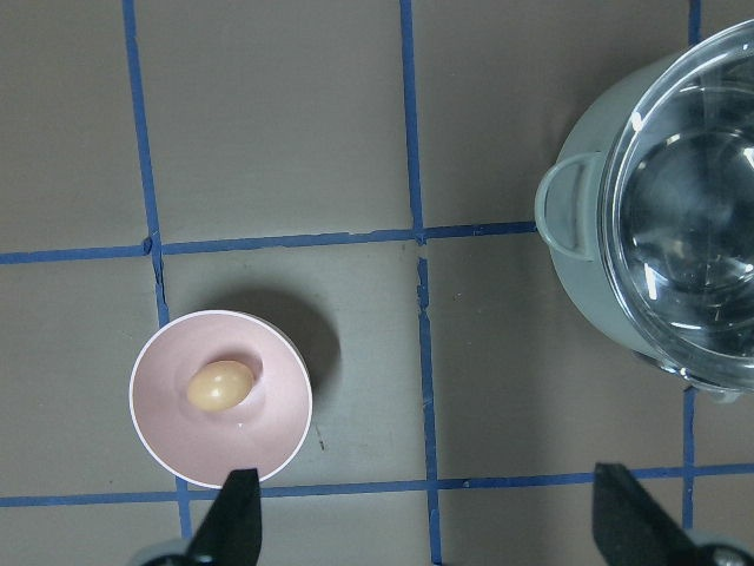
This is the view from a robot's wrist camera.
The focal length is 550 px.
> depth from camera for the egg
47.0 cm.
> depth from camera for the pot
39.8 cm.
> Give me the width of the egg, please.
5.7 cm.
